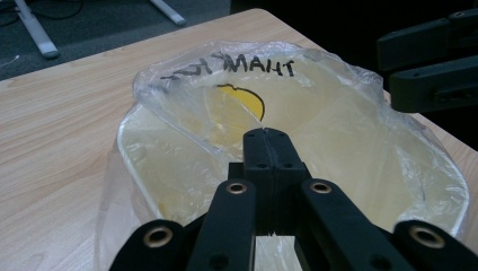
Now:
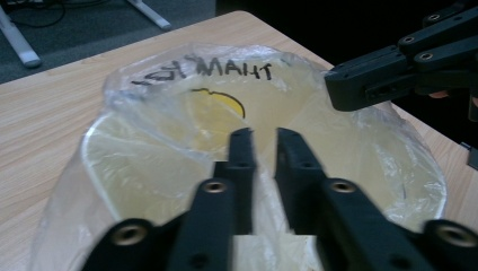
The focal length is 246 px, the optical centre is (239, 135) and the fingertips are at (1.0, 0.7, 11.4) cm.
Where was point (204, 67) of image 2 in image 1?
[231, 63]
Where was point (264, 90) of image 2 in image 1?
[286, 87]
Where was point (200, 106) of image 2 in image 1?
[216, 101]
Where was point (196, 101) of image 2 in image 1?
[213, 95]
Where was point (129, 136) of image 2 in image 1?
[155, 127]
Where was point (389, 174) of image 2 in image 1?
[408, 176]
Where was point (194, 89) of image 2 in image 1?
[219, 85]
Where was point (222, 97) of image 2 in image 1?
[245, 93]
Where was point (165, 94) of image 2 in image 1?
[186, 88]
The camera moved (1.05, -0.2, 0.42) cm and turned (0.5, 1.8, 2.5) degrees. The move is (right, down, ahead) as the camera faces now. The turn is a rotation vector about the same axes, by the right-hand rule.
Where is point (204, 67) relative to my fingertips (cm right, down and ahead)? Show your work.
Match in image 1: (231, 63)
Lens distortion: small
With the camera's turn undone = (231, 63) rotated by (-0.5, -1.8, -2.5) degrees = (220, 66)
Parallax in x = 220 - 204 = 16 px
Pixels from centre = 220 - 239 = -19 px
Depth = (focal length * move right - pixels from centre * move ahead) / parallax = (246 * 1.05 - (-19) * 0.42) / 16 = (258.3 - (-7.98)) / 16 = 266.28 / 16 = 16.6 cm
Right of the camera = (x - centre x) * depth / focal length = (204 - 239) * 16.6 / 246 = -2.4 cm
Down from the camera = (y - centre y) * depth / focal length = (67 - 135) * 16.6 / 246 = -4.6 cm
From the fingertips = (right, down, depth) - fingertips = (-2.4, -4.6, 16.6) - (1.0, 0.7, 11.4) = (-3.4, -5.3, 5.2) cm
Would the fingertips close on that exact spot? no
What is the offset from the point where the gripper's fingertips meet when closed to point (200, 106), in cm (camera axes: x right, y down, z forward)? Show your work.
Match in image 1: (216, 101)
Lens distortion: small
With the camera's turn undone = (216, 101) rotated by (-0.5, -1.8, -2.5) degrees = (207, 104)
Parallax in x = 207 - 200 = 7 px, too small to triangulate
Depth by eye ~ 16.7 cm
Right of the camera = (x - centre x) * depth / focal length = (200 - 239) * 16.7 / 246 = -2.6 cm
Down from the camera = (y - centre y) * depth / focal length = (106 - 135) * 16.7 / 246 = -2.0 cm
From the fingertips = (right, down, depth) - fingertips = (-2.6, -2.0, 16.7) - (1.0, 0.7, 11.4) = (-3.6, -2.7, 5.3) cm
Would the fingertips close on that exact spot? no
